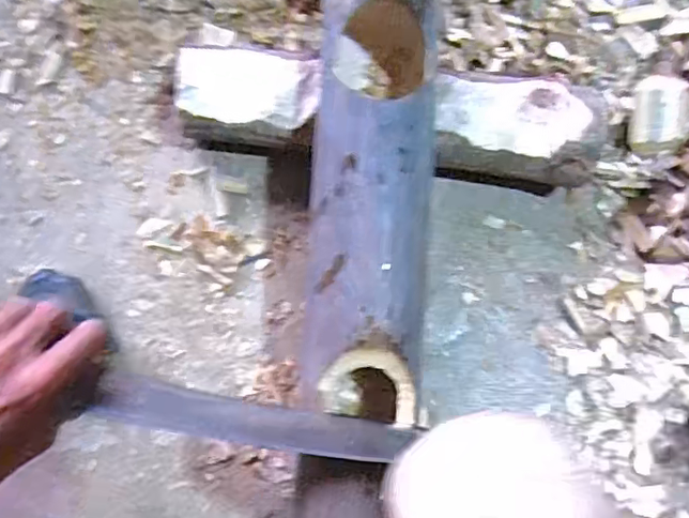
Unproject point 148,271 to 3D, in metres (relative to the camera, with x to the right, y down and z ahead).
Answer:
(-0.146, 0.009, 0.464)

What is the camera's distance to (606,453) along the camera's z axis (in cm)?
46.4

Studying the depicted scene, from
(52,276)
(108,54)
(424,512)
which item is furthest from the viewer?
(108,54)

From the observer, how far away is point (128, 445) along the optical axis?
0.448 meters

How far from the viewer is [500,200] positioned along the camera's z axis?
500 mm

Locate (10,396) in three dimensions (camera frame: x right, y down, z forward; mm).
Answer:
(-167, 69, 312)

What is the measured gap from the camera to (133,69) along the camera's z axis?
1.578ft

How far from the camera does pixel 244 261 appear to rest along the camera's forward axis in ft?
1.544

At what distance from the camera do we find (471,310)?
48.2 centimetres

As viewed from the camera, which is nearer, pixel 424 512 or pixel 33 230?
pixel 424 512

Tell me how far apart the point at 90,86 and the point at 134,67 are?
0.119 ft

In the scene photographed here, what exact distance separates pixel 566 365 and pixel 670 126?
20.3 centimetres

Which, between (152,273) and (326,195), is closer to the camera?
(326,195)

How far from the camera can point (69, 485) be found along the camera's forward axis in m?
0.437

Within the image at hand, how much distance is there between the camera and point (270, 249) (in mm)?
474

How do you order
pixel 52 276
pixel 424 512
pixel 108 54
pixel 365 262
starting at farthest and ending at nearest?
pixel 108 54, pixel 52 276, pixel 365 262, pixel 424 512

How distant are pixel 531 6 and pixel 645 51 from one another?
0.097m

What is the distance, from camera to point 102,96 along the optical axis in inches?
18.83

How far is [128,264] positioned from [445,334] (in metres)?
0.244

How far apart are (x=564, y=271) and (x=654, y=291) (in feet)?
0.234

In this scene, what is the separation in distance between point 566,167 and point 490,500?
311 mm

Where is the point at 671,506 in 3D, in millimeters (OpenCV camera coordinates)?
(243, 184, 464)

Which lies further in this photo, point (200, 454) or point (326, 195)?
point (200, 454)
